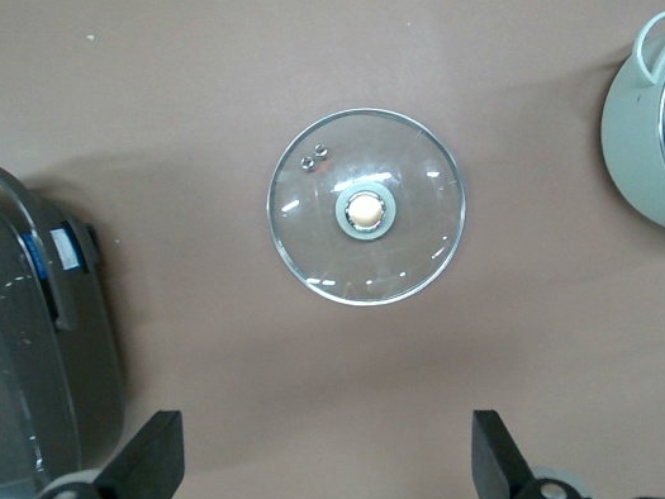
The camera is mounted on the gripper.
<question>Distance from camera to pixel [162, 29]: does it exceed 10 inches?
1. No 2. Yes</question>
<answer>2</answer>
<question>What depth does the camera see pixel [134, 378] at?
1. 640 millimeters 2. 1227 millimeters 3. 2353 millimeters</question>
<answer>1</answer>
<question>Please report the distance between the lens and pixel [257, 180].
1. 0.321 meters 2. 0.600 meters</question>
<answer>2</answer>
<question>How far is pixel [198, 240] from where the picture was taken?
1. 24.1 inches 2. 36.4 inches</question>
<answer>1</answer>
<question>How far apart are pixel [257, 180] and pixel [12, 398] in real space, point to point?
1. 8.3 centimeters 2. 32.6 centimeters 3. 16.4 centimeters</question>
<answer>2</answer>
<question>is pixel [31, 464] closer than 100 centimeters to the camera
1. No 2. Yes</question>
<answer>2</answer>
